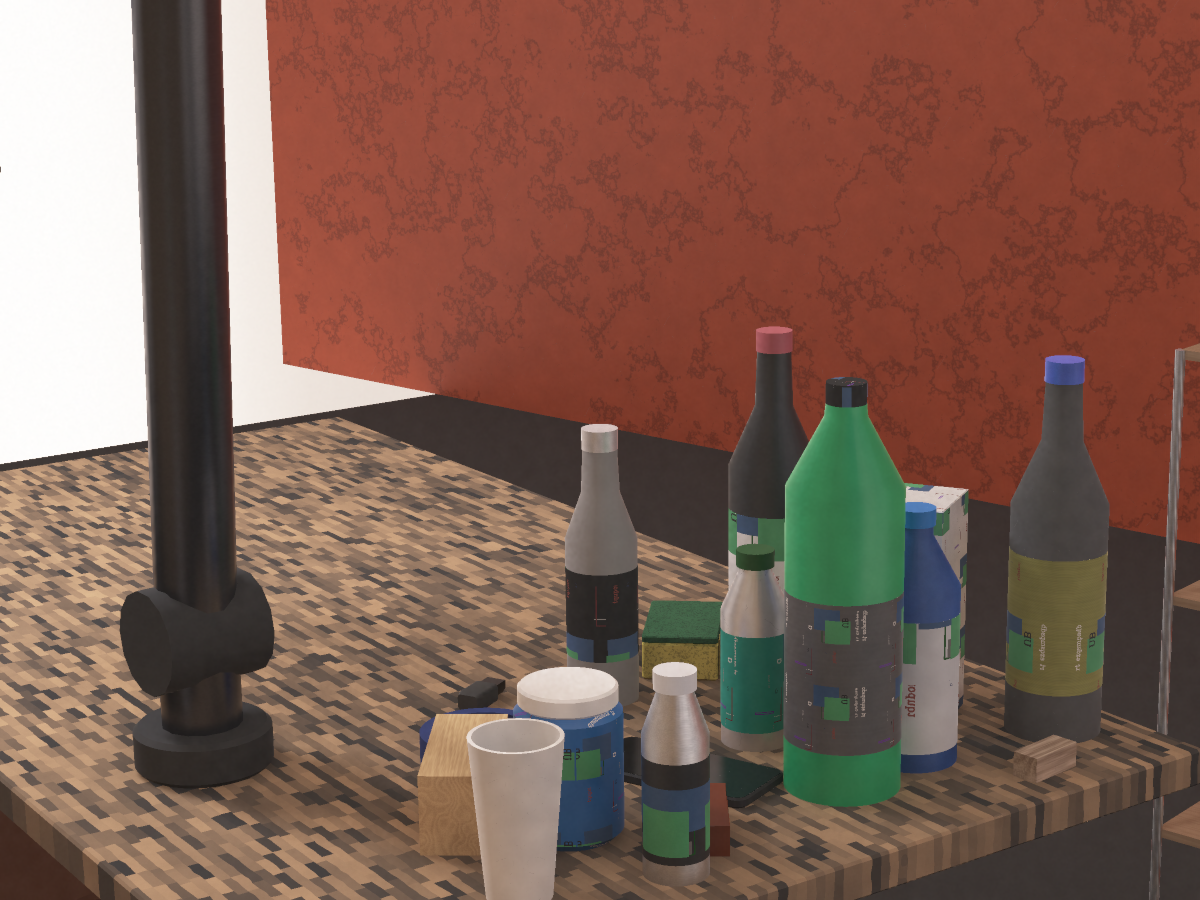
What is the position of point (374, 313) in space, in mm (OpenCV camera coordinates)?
(-679, -411, 6965)

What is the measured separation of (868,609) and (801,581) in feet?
0.17

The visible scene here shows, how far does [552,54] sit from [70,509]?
3948 mm

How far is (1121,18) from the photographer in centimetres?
512.7

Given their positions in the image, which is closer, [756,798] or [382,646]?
[756,798]

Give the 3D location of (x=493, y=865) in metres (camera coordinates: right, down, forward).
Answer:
(-0.071, 0.276, 1.538)

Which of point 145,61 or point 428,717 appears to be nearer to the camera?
point 145,61

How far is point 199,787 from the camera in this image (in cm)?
175.4

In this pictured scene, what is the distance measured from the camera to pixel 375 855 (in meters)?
1.63

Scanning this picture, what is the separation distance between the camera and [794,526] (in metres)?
1.67

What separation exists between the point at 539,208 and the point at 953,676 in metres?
4.76

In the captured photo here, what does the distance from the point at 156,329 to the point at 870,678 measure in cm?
57.8

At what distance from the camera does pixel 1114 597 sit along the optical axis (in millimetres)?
4879

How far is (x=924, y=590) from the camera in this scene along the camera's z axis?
5.677 ft

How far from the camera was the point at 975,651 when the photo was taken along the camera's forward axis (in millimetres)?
4560

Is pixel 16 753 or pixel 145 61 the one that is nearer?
pixel 145 61

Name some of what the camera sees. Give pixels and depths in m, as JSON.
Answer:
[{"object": "cup", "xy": [517, 804], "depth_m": 1.517}, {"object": "block", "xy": [1044, 758], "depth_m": 1.743}]

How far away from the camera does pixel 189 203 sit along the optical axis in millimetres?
1652
